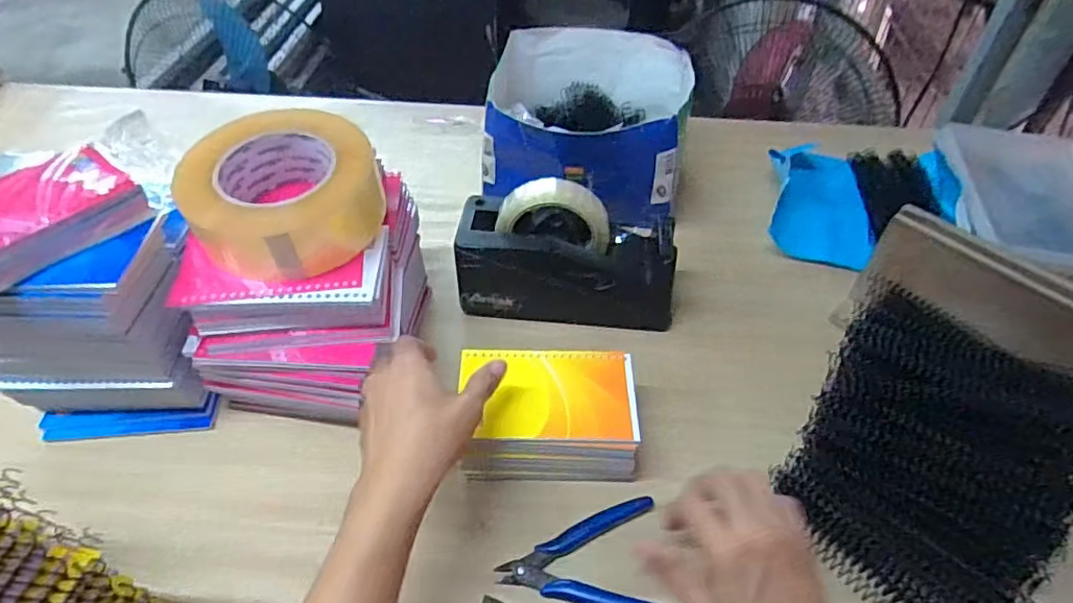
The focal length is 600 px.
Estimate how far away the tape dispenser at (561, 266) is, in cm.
57.2
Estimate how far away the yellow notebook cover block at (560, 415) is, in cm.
48.7
